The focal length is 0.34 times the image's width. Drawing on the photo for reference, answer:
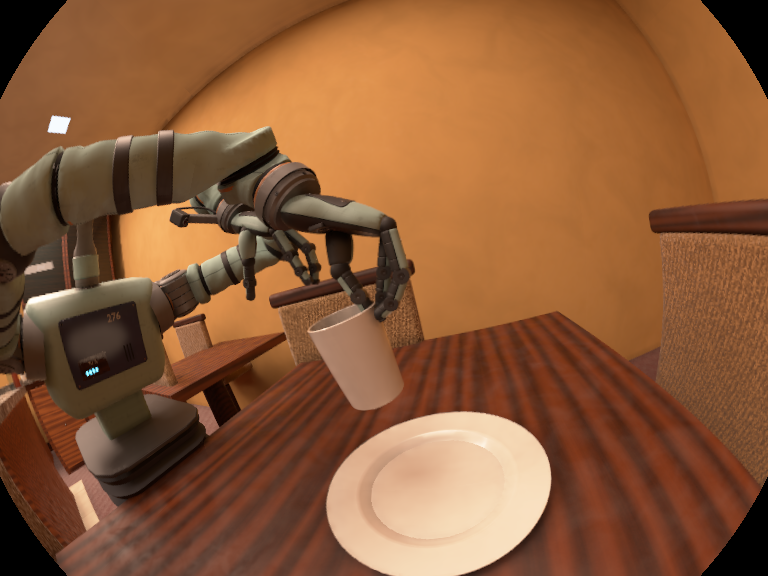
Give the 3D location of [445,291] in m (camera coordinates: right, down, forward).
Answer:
(0.340, 0.019, 1.399)

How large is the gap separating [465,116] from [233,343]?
6.592 feet

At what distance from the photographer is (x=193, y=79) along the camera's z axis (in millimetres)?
1400

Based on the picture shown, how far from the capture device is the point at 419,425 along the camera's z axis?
34.6 cm

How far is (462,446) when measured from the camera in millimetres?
287

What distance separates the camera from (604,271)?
1.140 metres

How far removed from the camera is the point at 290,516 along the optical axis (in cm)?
21.3

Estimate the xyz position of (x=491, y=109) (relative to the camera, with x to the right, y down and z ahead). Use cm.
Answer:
(62.1, -103.1, 115.0)

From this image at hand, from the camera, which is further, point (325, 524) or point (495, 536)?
point (325, 524)

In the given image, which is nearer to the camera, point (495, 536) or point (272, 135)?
point (495, 536)

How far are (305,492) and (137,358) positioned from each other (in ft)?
1.414

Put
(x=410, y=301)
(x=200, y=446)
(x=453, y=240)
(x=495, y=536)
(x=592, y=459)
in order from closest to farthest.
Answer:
(x=495, y=536) → (x=592, y=459) → (x=200, y=446) → (x=410, y=301) → (x=453, y=240)

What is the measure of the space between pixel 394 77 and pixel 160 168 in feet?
5.461

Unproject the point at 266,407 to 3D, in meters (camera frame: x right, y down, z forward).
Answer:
(-0.284, 0.288, 0.532)

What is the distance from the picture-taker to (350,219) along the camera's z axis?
0.621ft

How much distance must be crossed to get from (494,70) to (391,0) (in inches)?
42.29

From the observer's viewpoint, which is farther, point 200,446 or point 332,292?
point 332,292

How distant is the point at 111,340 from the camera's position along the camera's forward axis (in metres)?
0.286

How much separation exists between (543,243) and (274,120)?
1.938 metres

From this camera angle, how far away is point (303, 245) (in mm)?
288

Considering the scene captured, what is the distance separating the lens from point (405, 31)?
114.1cm

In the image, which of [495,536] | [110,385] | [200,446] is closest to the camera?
[495,536]
